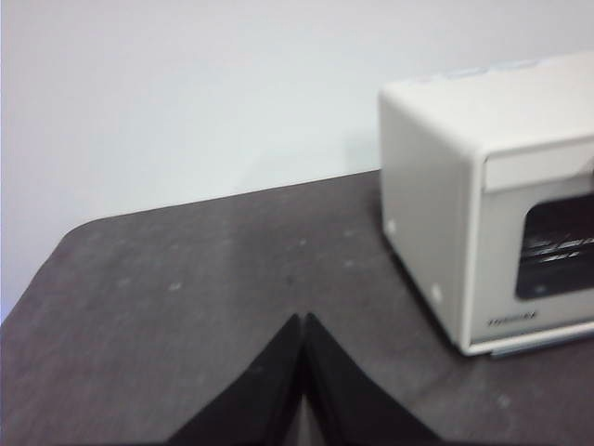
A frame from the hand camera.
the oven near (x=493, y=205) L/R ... right
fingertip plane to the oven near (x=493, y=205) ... 6.3 inches
